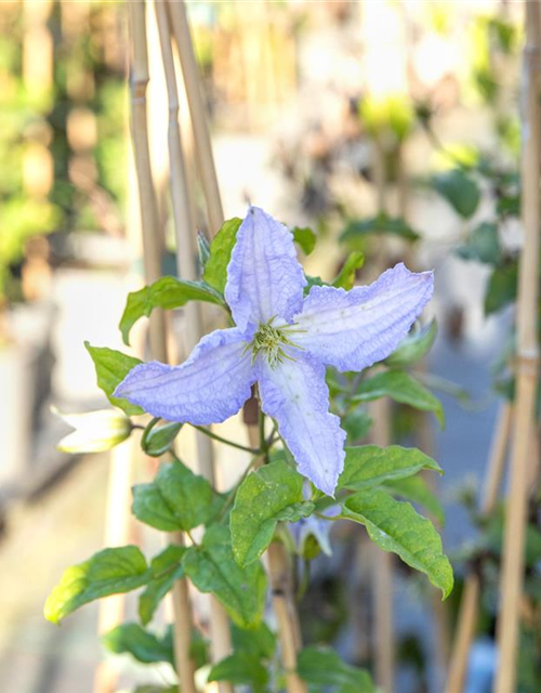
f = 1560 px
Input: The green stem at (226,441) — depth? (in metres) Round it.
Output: 0.45
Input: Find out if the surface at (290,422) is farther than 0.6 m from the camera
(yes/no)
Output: No.
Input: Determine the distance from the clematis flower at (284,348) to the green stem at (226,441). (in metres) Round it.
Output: 0.05
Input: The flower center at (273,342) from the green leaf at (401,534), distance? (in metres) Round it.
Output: 0.06
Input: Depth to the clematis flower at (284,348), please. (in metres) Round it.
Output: 0.42
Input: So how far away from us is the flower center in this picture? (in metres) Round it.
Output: 0.42
